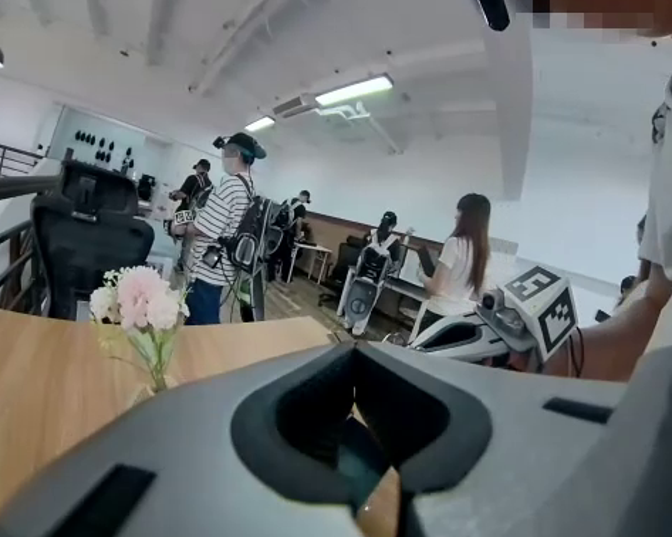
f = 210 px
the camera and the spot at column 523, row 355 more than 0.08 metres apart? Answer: Yes
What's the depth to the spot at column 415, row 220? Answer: Depth: 3.03 metres.
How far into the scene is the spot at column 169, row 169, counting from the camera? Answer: Around 4.39 metres.
